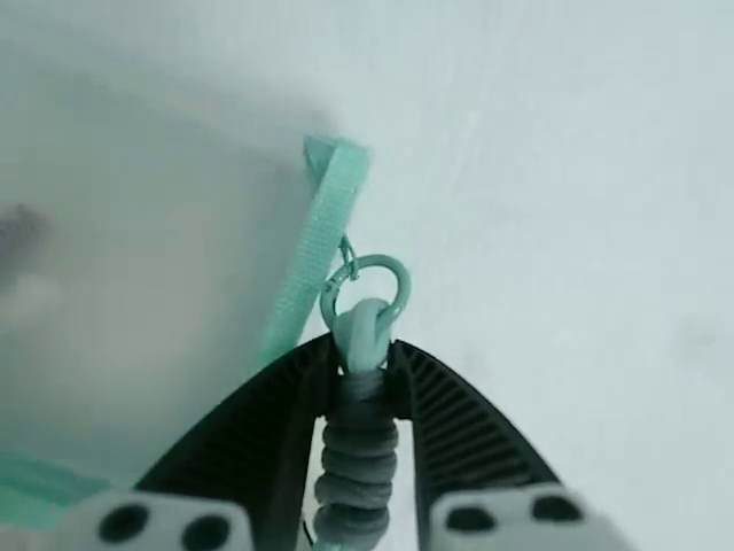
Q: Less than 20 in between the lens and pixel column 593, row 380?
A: yep
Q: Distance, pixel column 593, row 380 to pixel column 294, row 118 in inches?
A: 5.7
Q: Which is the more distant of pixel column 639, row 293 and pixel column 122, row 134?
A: pixel column 639, row 293
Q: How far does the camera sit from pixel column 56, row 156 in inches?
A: 6.5
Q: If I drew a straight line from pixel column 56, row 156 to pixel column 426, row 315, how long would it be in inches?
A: 5.2
